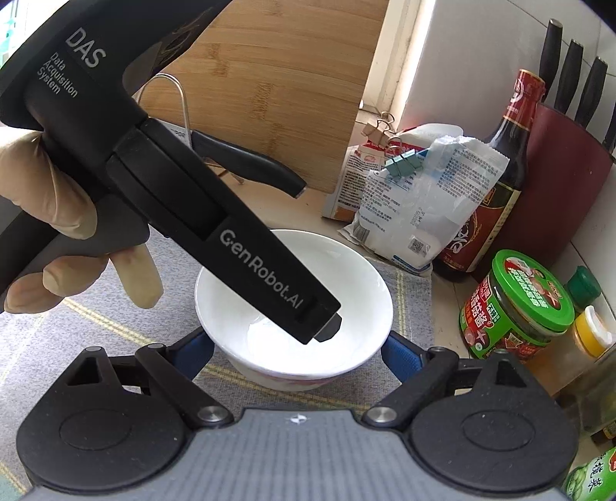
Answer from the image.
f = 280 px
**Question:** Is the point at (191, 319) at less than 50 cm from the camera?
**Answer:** yes

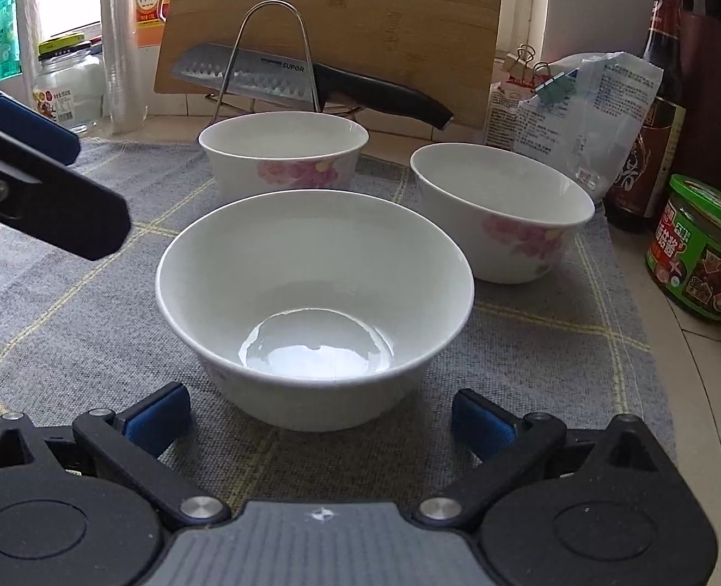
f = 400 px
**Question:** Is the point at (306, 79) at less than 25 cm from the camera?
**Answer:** no

